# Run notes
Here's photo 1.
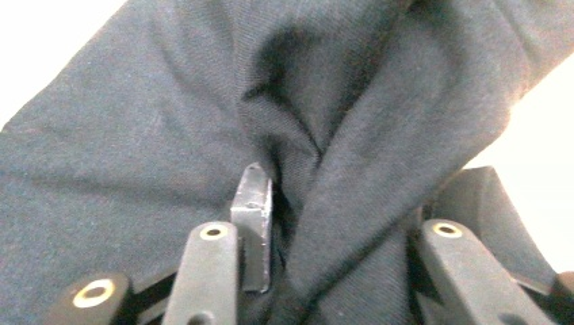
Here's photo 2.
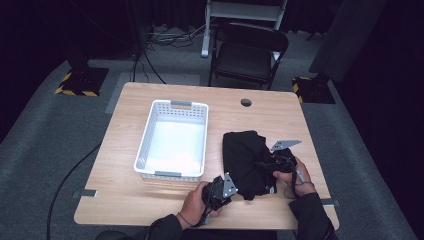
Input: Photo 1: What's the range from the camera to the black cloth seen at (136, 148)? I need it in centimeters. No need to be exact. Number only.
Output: 10
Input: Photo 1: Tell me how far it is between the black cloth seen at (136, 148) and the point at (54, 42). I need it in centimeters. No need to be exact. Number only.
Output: 15
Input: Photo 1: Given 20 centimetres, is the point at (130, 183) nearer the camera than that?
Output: yep
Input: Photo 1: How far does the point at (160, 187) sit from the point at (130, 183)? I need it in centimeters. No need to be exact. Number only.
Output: 1
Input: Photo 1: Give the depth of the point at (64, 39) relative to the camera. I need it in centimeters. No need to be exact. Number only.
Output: 19
